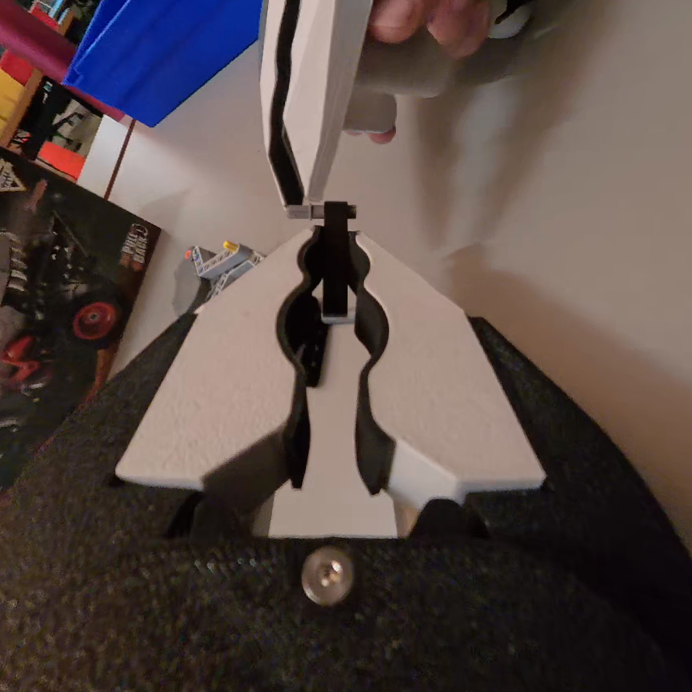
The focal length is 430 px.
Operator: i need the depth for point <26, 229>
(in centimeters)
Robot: 30.4 cm
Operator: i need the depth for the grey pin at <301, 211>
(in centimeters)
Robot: 14.1 cm
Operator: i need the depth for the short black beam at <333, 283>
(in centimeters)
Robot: 13.2 cm
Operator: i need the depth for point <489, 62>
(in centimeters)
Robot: 20.2 cm
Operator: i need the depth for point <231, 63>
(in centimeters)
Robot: 40.8 cm
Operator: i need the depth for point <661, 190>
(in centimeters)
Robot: 14.2 cm
